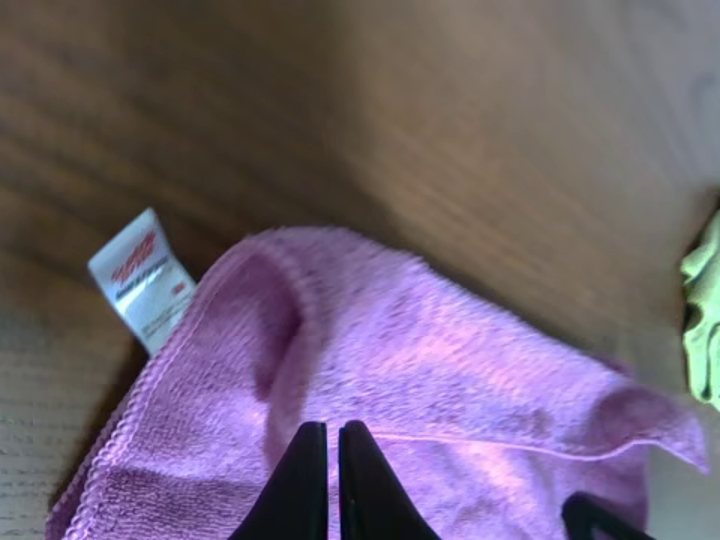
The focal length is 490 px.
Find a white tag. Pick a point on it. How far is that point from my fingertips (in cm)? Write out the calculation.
Where the fingertips would meet: at (320, 443), depth ≈ 9.5 cm
White tag: at (146, 284), depth ≈ 13.6 cm
Ahead = object depth − fingertip depth = 13.6 − 9.5 = 4.1 cm
Right of the fingertips ≈ -4.9 cm
Down from the fingertips ≈ -3.0 cm
Distance = √(ahead² + right² + down²) = √(4.1² + (-4.9)² + (-3.0)²) = 7.1 cm
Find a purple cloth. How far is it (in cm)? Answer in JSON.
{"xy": [329, 336], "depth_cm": 15.1}
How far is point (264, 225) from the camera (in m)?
0.156
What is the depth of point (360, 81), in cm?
17.1
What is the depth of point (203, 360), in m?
0.133
